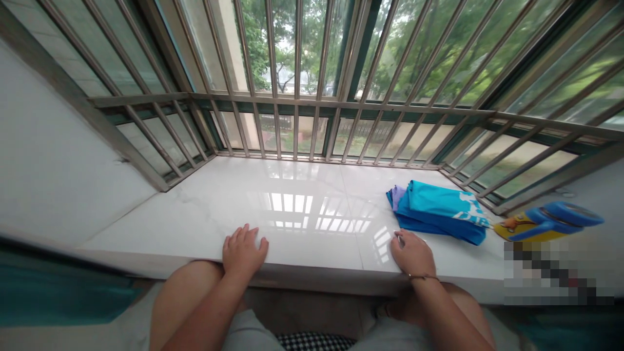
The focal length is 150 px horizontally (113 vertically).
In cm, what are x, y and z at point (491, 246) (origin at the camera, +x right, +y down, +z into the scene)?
(60.1, 32.9, 49.3)

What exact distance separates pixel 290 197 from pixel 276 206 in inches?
9.56

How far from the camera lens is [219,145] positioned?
3.248 ft

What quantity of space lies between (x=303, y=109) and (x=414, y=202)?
72.6 cm

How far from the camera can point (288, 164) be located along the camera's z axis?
3.250ft

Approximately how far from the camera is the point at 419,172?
92.3cm

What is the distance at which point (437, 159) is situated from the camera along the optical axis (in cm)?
98.3

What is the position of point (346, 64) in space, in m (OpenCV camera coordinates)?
(0.154, -0.553, 0.595)

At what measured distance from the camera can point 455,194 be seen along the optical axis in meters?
0.560

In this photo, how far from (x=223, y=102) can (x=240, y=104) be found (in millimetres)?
79

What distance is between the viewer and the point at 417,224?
1.818 feet

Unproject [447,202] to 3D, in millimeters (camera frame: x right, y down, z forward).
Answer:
(496, 150, 537)

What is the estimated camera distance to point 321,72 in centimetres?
60.4

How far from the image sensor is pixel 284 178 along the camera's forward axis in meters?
1.118

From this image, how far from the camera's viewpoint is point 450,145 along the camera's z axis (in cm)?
90.2

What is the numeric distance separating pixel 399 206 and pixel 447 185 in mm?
500
